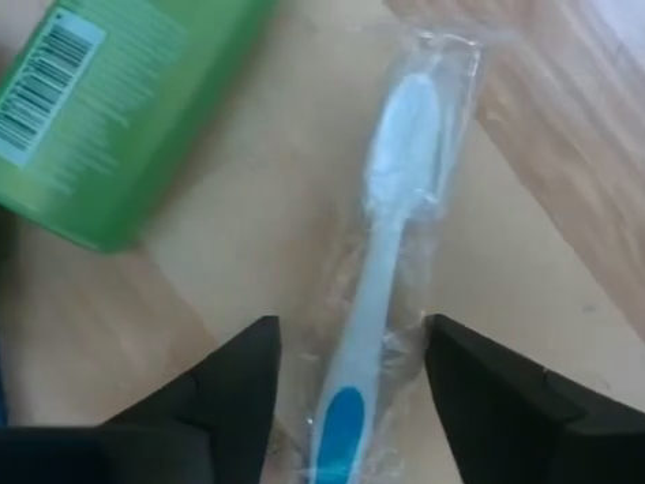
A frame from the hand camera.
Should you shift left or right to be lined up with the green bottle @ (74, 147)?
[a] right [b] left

b

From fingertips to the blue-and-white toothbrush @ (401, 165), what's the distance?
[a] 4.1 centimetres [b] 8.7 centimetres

a

